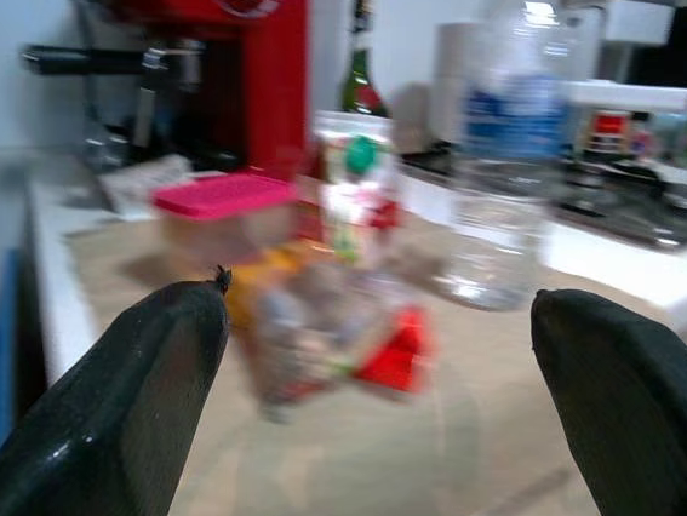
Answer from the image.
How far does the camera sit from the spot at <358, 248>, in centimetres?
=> 34.8cm
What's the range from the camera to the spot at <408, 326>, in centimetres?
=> 22.7cm
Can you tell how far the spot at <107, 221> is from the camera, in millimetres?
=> 449mm
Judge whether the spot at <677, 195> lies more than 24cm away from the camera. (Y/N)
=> Y
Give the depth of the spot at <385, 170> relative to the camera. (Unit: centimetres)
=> 35.3cm
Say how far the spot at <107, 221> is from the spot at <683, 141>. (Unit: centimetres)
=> 89.5cm
